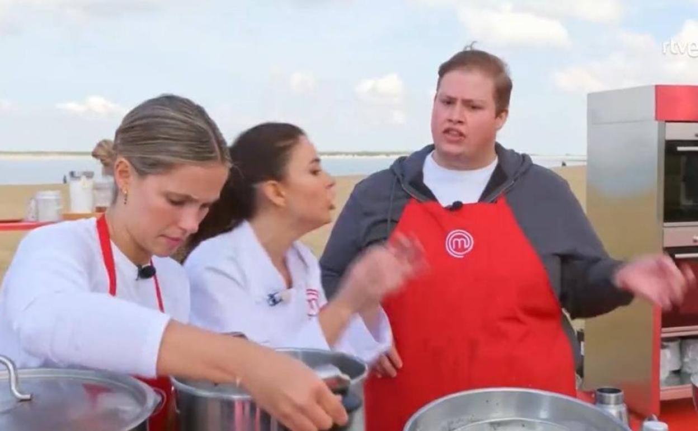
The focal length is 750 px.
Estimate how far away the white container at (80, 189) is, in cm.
446.5
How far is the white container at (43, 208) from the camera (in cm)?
428.5
